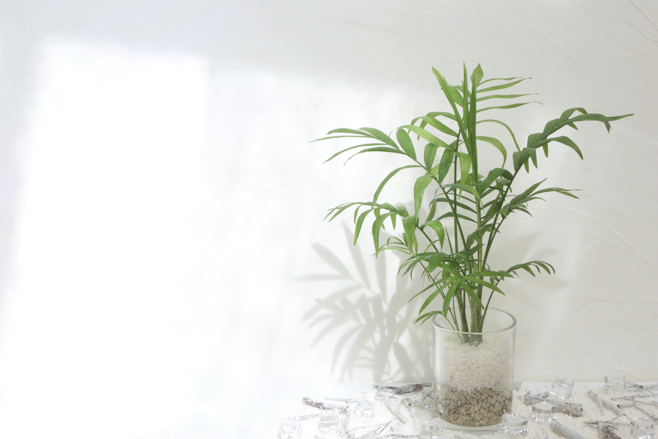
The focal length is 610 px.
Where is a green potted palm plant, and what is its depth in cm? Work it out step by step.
Position in the image: (461, 233)
Edges: (464, 68), (466, 426)
Apparent size = sqrt((466 - 464)^2 + (426 - 68)^2) = 358 px
Real size ≈ 35.7 cm
Depth = focal length * real size / apparent size = 610 * 35.7 / 358 = 60.8 cm
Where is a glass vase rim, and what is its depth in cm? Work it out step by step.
Position in the image: (476, 333)
Edges: (433, 325), (516, 323)
Apparent size = sqrt((516 - 433)^2 + (325 - 323)^2) = 83 px
Real size ≈ 8.6 cm
Depth = focal length * real size / apparent size = 610 * 8.6 / 83 = 63.2 cm
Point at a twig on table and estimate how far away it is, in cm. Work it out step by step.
Position in the image: (558, 405)
Edges: (524, 395), (582, 412)
Apparent size = sqrt((582 - 524)^2 + (412 - 395)^2) = 60 px
Real size ≈ 6.7 cm
Depth = focal length * real size / apparent size = 610 * 6.7 / 60 = 68.1 cm
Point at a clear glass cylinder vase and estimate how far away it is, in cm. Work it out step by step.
Position in the image: (474, 370)
Edges: (469, 429), (489, 308)
Apparent size = sqrt((489 - 469)^2 + (429 - 308)^2) = 123 px
Real size ≈ 12.3 cm
Depth = focal length * real size / apparent size = 610 * 12.3 / 123 = 61.0 cm
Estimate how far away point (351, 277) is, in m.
0.723
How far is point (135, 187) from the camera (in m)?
0.704
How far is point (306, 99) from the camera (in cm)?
70.1
